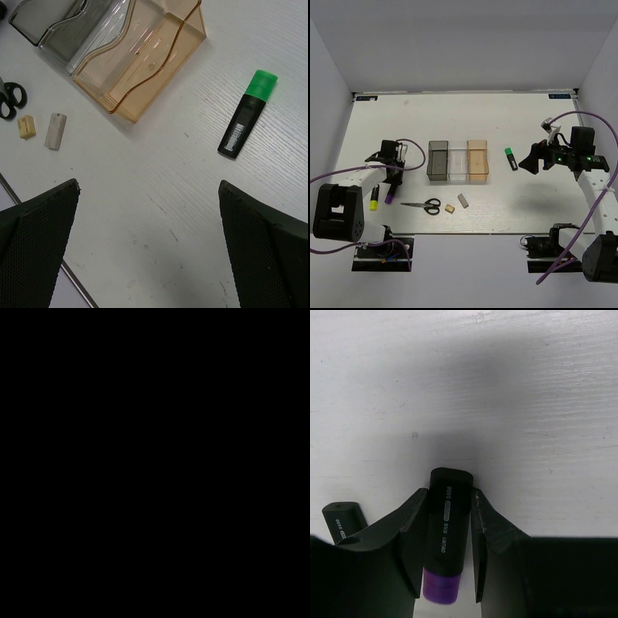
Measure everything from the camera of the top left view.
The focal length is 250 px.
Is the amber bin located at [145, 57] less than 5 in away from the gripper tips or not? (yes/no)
no
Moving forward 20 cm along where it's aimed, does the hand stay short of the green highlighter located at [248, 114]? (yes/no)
no
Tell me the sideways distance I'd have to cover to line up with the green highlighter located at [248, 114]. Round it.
0.11 m to the right
